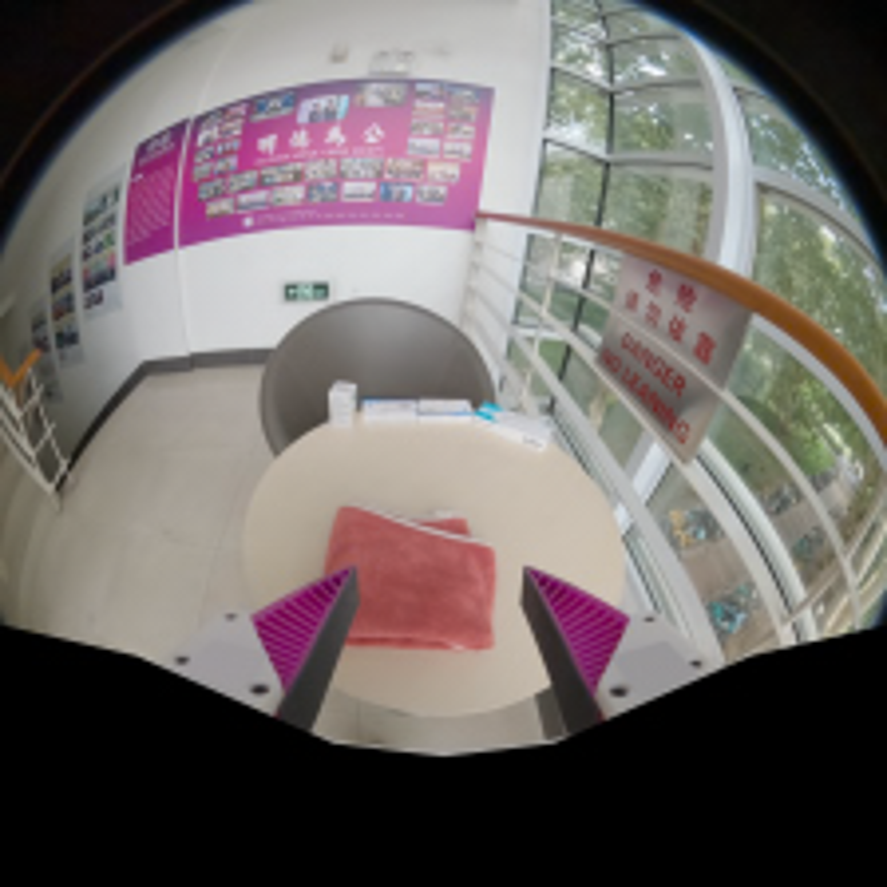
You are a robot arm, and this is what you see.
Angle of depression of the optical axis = 40°
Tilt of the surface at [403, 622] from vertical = 84°
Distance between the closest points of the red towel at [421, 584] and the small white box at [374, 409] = 266 millimetres
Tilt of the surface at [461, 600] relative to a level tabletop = 20°
